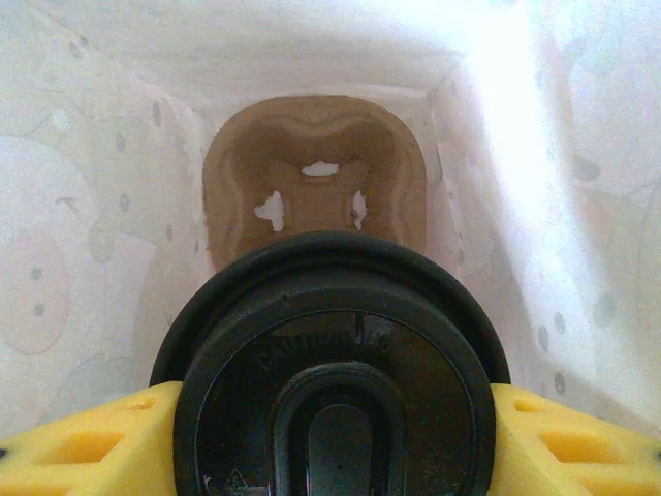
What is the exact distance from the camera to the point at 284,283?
8.7 centimetres

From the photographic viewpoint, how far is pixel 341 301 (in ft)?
0.266

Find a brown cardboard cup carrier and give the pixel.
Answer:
[315, 176]

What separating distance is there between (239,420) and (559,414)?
61 mm

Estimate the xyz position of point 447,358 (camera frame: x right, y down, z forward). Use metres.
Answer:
(0.024, 0.022, 0.082)

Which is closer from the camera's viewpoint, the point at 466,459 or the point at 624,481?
the point at 624,481

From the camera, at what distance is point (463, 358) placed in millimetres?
82

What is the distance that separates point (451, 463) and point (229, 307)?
0.188 ft

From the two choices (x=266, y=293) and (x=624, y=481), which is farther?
(x=266, y=293)

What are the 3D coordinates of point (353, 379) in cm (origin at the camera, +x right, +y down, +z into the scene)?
(0.5, 2.5, 8.1)

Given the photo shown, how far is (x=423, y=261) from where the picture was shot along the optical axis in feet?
0.315

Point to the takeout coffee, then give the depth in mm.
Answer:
(332, 362), 82 mm

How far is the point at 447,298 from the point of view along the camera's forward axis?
9.7cm

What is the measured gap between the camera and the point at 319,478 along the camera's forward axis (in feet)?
0.272

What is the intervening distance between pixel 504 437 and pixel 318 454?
37 millimetres

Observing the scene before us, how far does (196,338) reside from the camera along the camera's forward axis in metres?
0.094

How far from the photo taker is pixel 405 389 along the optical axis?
3.28 inches

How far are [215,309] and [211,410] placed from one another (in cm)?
2.3
